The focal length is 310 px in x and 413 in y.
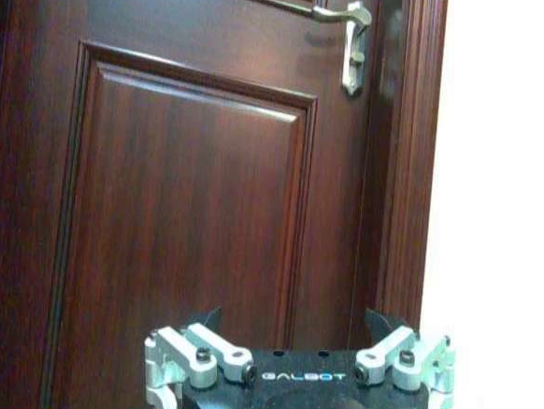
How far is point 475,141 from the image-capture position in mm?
496

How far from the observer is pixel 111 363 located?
54.5 cm

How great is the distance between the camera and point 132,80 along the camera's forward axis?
575 mm

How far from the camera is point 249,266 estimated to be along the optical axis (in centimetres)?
58.7

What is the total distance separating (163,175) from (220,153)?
11.0 centimetres

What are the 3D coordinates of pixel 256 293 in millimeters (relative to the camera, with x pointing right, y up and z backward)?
(-29, -129, -587)

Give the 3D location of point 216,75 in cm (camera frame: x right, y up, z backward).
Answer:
(-10.7, 18.6, -59.5)

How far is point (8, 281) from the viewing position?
0.530 meters

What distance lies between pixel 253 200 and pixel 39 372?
0.437 meters

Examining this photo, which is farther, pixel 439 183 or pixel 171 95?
pixel 171 95

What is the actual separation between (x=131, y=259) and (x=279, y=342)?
0.981 ft

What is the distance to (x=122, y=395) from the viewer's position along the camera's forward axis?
0.544m

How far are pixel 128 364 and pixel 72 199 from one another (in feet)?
0.799

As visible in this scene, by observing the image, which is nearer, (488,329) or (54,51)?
(488,329)

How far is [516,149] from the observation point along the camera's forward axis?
0.498m

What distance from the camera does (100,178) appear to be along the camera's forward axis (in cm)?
56.0

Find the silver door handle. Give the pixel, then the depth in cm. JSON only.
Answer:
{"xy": [348, 29], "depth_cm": 62.9}

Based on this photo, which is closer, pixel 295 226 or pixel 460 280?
pixel 460 280
